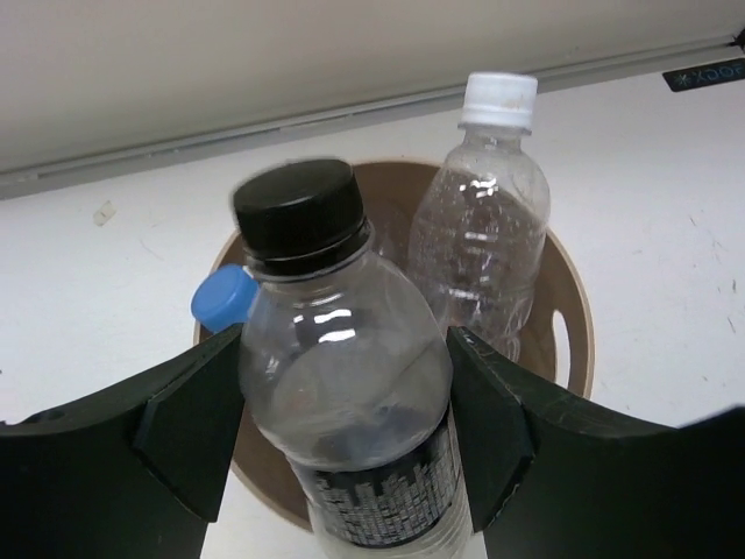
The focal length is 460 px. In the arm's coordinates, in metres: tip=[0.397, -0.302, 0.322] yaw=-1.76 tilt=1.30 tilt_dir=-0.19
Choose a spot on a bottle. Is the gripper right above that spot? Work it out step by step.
Bottle: pixel (347, 367)
Where the gripper would land: (347, 335)
Gap right in the image ~ 0.002 m
Gap up in the image ~ -0.018 m
Image right, in the arm's axes = (cos(yaw), sin(yaw)) = (cos(-1.76), sin(-1.76)) = (-0.188, -0.982)
Image up, in the arm's axes = (-sin(yaw), cos(yaw)) = (0.982, -0.188)
Move = gap right * image right + gap up * image up = 0.002 * (-0.188, -0.982) + (-0.018) * (0.982, -0.188) = (-0.018, 0.001) m
New position = tip + move = (0.397, -0.302) + (-0.018, 0.001) = (0.379, -0.301) m
Length of the move = sqrt((-0.018)**2 + 0.001**2) = 0.018 m
Lined up (within 0.02 m)? 0.018 < 0.02, so yes
